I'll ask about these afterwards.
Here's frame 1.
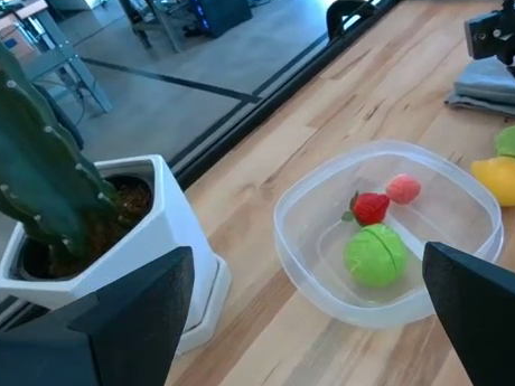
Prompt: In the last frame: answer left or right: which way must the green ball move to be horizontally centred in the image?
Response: left

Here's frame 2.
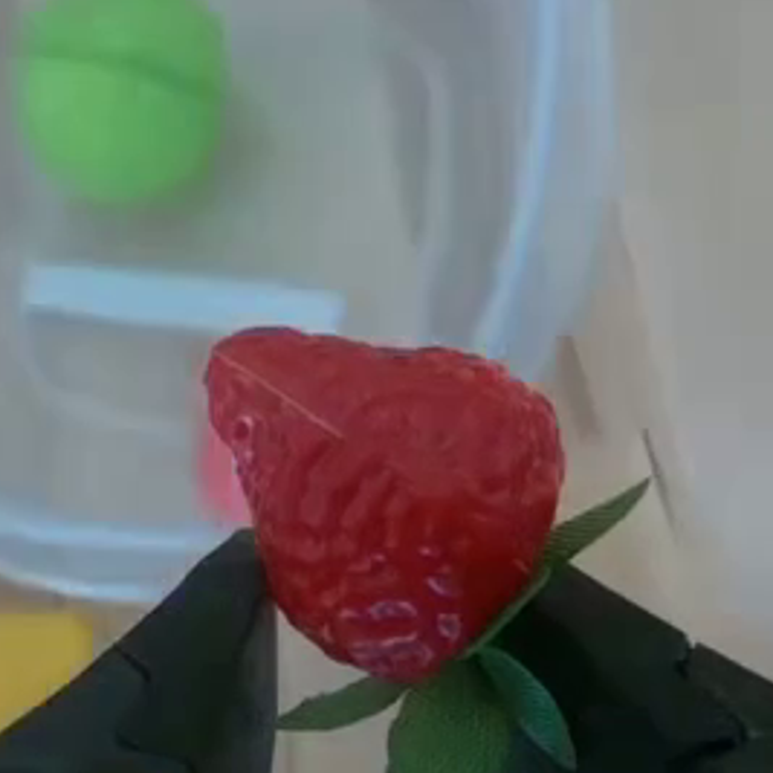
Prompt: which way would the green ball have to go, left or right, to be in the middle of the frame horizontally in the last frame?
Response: right

